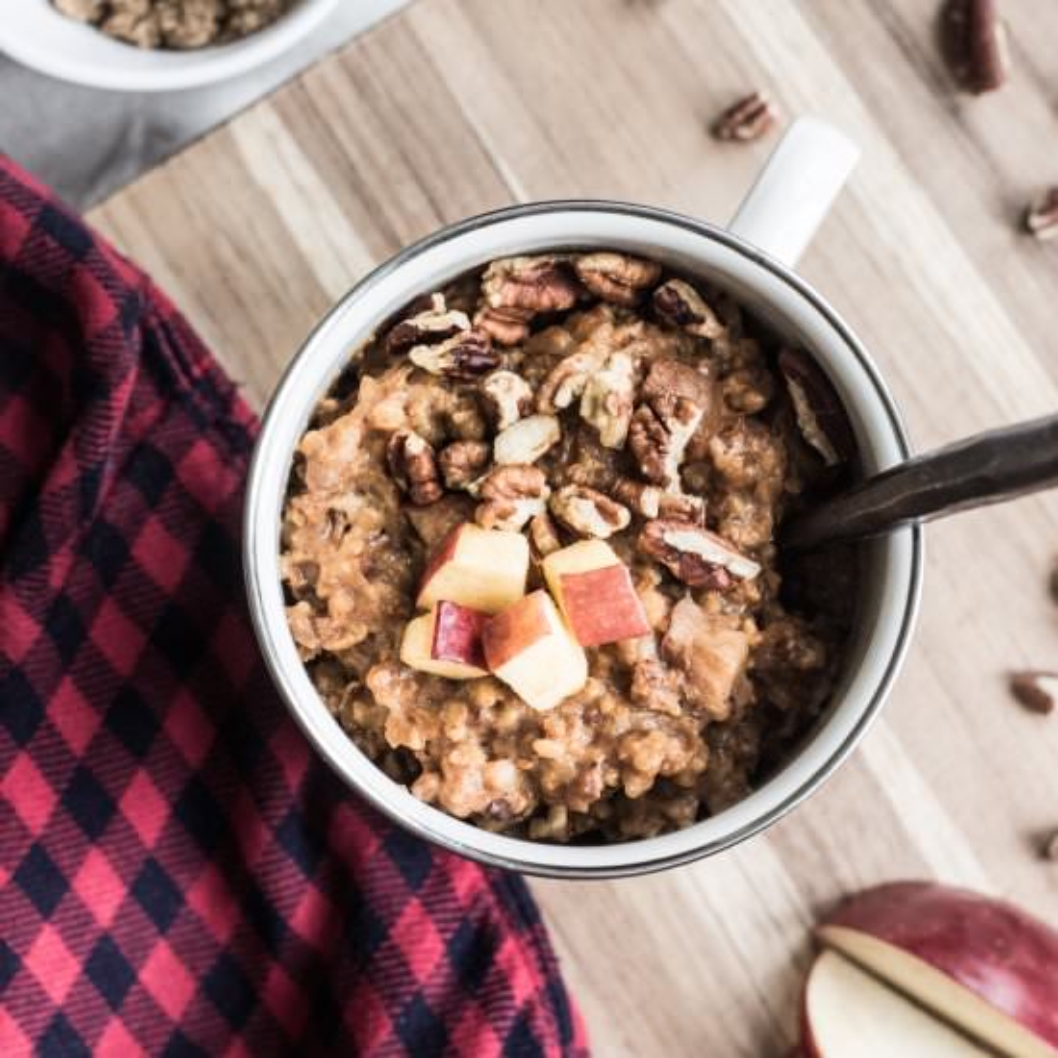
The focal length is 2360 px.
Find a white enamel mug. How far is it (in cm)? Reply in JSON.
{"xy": [764, 293], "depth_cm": 33.7}
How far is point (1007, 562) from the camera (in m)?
0.409
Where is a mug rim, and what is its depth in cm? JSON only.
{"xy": [272, 533], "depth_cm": 33.8}
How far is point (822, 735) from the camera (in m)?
0.334
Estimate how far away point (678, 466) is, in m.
0.344
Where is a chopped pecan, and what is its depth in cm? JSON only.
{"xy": [668, 420], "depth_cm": 33.6}
